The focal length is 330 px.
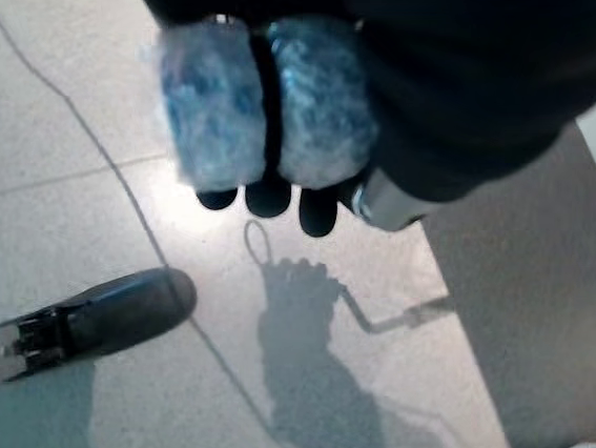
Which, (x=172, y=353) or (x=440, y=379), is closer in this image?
(x=172, y=353)

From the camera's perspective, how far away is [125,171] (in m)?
0.379

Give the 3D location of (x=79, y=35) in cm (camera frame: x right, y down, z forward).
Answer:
(-26.2, -22.7, 40.9)

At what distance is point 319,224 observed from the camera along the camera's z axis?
0.144m

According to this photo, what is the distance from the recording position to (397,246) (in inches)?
16.07

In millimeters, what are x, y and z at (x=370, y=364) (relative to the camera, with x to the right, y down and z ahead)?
(83, 162, 373)

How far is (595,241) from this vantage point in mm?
469

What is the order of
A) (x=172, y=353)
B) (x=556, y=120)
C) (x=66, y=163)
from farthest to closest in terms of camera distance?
1. (x=66, y=163)
2. (x=172, y=353)
3. (x=556, y=120)

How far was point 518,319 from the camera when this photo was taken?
1.375 ft

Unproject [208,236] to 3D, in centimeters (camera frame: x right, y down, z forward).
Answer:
(-10.2, 1.4, 37.7)

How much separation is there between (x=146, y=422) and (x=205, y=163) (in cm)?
34.4

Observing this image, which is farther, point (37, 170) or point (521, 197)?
point (521, 197)

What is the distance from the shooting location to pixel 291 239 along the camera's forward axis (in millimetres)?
391

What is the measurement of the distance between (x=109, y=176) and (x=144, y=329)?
0.175 m

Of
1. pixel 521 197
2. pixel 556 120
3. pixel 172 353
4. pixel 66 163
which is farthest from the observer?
pixel 521 197

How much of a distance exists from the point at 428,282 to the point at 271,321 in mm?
201

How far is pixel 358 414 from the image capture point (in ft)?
1.178

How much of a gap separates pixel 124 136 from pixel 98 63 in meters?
0.098

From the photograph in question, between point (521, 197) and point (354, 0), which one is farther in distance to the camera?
point (521, 197)

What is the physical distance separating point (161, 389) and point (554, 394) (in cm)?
47.6

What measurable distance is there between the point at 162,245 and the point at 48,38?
285 mm

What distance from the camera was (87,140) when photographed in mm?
381

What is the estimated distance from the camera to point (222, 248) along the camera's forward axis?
376mm
